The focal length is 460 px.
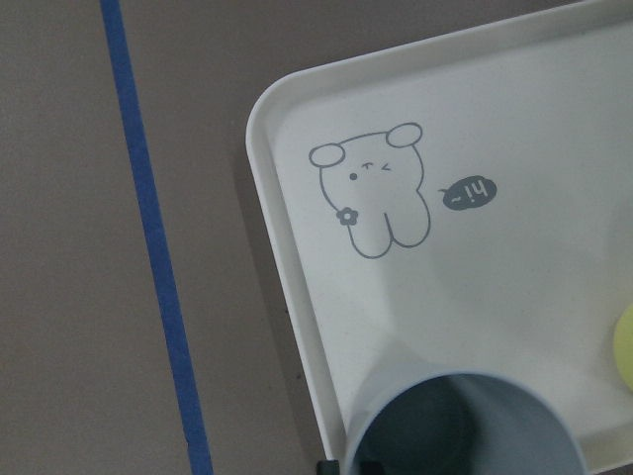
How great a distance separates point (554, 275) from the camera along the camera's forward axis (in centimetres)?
23.3

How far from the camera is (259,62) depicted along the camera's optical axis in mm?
243

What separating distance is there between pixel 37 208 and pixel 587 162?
285 millimetres

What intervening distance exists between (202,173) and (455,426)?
0.577ft

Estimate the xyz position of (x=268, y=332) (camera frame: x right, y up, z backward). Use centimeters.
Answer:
(-2.4, -4.6, -22.8)

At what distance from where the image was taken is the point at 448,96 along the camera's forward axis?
9.53 inches

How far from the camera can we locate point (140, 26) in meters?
0.244

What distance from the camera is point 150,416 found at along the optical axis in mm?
223

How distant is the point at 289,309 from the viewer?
217 millimetres

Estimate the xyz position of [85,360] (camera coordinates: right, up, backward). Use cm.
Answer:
(-11.4, -5.9, -22.5)

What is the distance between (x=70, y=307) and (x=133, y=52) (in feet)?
0.443

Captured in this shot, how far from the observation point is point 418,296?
23.0cm

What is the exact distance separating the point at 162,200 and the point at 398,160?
0.122m

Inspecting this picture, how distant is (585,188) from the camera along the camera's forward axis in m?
0.238

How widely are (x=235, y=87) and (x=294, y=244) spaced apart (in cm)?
8.8

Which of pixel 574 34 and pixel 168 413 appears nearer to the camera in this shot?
pixel 168 413

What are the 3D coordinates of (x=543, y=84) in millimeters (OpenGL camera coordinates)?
(120, 83, -244)

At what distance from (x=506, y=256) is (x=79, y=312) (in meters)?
0.216

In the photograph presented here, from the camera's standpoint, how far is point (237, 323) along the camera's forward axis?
228 millimetres
